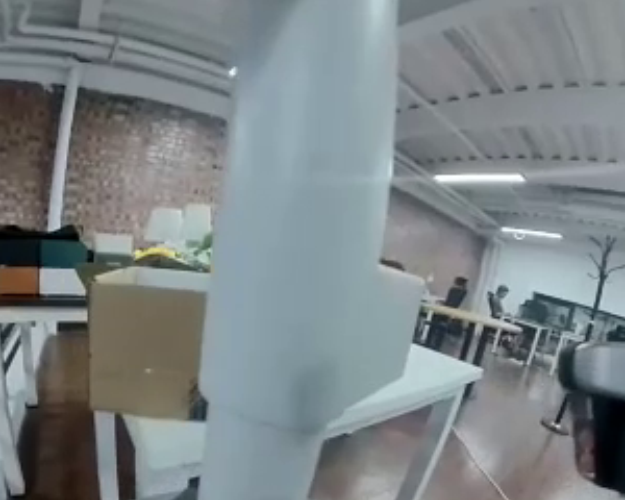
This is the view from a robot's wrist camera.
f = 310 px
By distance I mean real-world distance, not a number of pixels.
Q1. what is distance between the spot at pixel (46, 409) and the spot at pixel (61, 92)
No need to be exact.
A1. Approx. 2.6 metres.

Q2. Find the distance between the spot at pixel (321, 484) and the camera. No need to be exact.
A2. Approx. 1.1 metres.

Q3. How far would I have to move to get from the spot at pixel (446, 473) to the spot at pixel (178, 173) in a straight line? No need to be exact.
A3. Approx. 3.1 metres.

